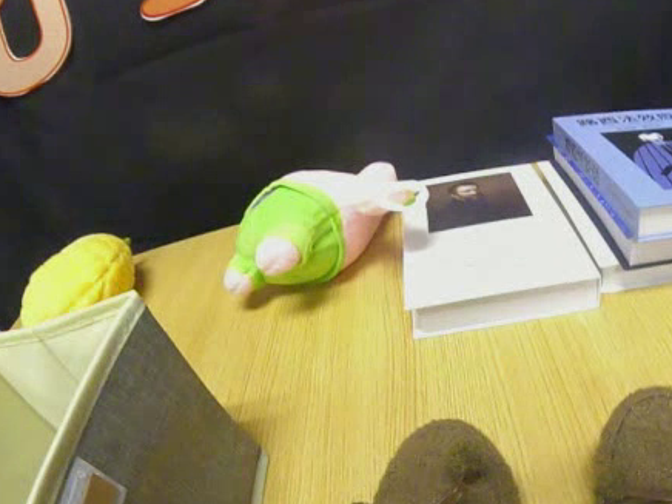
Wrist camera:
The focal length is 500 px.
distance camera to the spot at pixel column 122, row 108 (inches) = 29.2
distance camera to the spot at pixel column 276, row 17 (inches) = 25.6
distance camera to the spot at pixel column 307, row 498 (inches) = 11.4
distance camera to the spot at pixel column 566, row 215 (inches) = 18.0
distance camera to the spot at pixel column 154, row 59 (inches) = 27.4
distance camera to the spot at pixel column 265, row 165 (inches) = 30.7
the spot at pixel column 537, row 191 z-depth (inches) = 19.8
